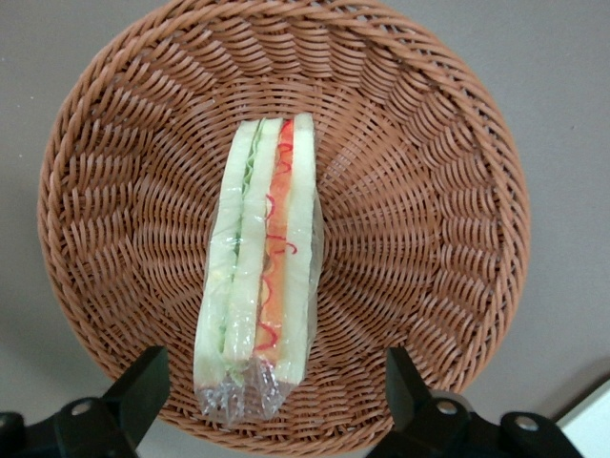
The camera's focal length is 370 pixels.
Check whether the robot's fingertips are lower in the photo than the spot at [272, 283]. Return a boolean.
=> True
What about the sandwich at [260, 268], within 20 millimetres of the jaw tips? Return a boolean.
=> False
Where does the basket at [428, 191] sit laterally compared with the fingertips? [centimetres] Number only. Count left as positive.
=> -9.3
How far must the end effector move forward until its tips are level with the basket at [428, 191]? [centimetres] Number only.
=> 9.2
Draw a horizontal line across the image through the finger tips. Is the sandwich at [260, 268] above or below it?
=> Above
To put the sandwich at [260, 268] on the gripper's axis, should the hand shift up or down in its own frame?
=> up
